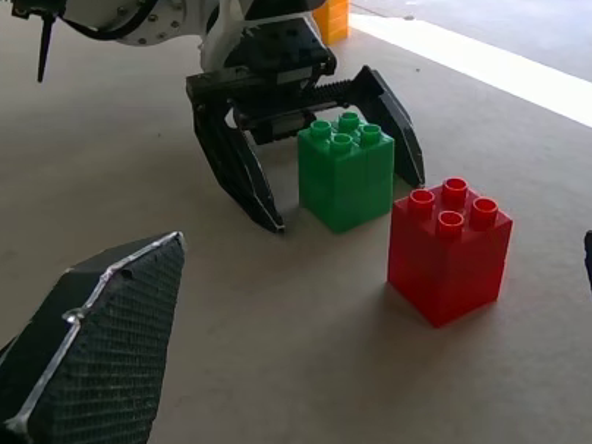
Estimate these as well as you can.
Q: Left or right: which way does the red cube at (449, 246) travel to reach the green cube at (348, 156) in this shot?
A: left
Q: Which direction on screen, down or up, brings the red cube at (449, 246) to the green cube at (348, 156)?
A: up
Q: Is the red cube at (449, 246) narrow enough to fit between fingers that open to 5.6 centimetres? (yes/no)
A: yes
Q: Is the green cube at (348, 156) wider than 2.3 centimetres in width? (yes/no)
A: yes
